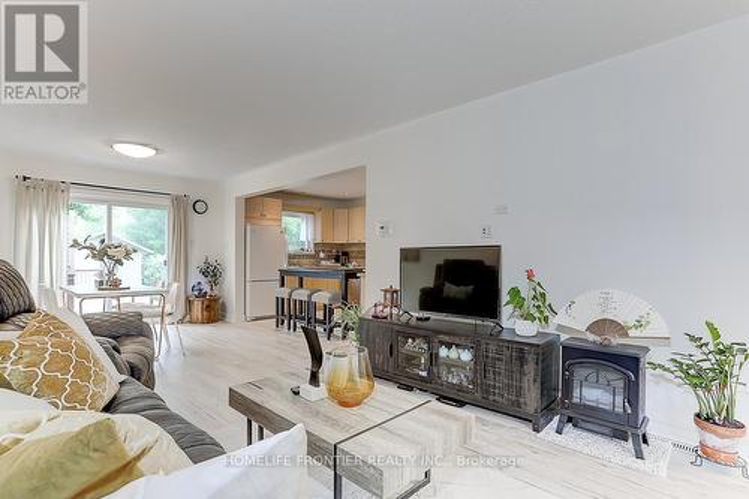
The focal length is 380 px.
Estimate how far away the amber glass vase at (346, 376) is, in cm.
158.1
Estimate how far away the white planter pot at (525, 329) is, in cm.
265.2
